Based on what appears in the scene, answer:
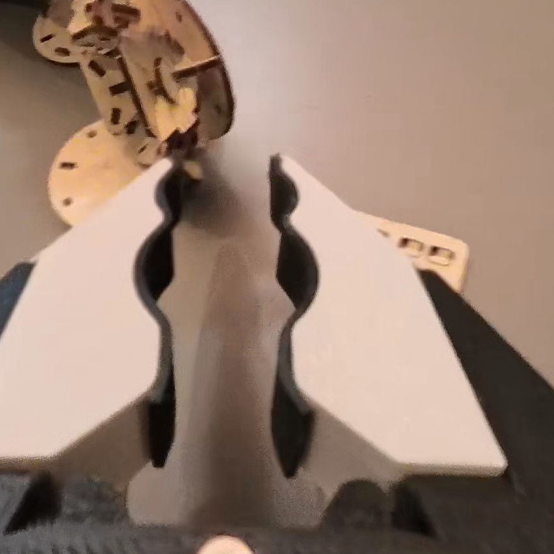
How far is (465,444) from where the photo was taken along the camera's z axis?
71 millimetres

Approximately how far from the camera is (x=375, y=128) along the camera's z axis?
0.636 ft

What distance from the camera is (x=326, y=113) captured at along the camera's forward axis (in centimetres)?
19.9

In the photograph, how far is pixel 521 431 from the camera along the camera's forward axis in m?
0.074

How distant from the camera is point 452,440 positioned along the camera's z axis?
7.2cm

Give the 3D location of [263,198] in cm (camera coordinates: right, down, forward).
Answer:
(-0.6, -3.1, 18.9)

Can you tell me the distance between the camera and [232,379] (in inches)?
6.63

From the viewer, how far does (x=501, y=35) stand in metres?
0.203

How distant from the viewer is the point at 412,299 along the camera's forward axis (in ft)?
0.296

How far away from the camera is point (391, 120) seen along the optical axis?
0.195 meters
